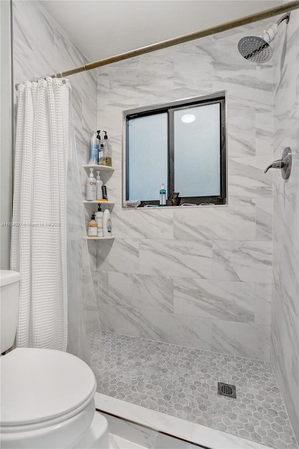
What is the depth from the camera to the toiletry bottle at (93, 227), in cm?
196.0
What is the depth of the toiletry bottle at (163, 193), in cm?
193.7
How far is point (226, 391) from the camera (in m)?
1.31
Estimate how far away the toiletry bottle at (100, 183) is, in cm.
202.3
